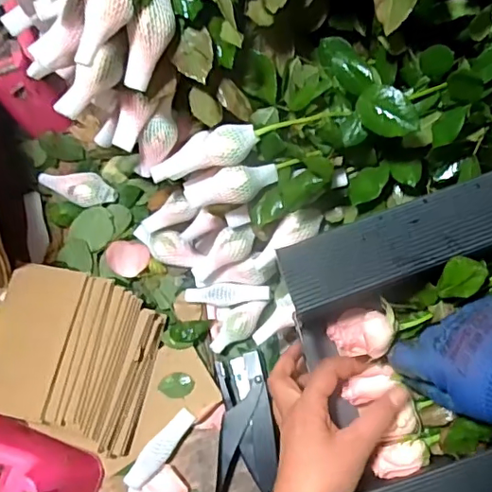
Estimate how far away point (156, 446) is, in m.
0.519
